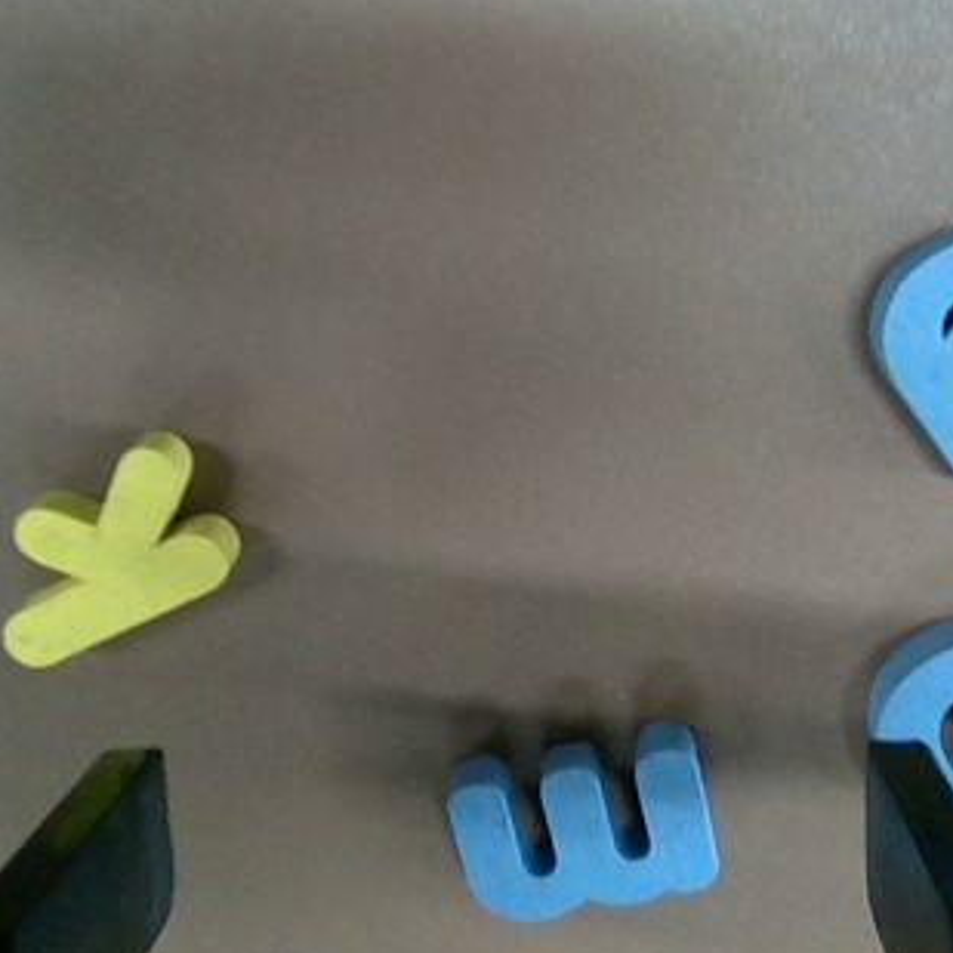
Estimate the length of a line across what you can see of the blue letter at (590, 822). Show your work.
Physical size ≈ 3.7 cm
Opposite edges: (457, 847), (708, 801)
Apparent size = √((708 − 457)² + (847 − 801)²) = 255 px
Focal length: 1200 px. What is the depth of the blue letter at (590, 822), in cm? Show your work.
Distance = focal length × physical size ÷ apparent size = 1200 × 3.7 ÷ 255 = 17.4 cm
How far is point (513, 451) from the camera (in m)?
0.16
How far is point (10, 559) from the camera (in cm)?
16.8
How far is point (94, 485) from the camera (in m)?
0.17
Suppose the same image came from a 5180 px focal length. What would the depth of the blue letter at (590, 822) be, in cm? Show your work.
Distance = focal length × physical size ÷ apparent size = 5180 × 3.7 ÷ 255 = 75.2 cm
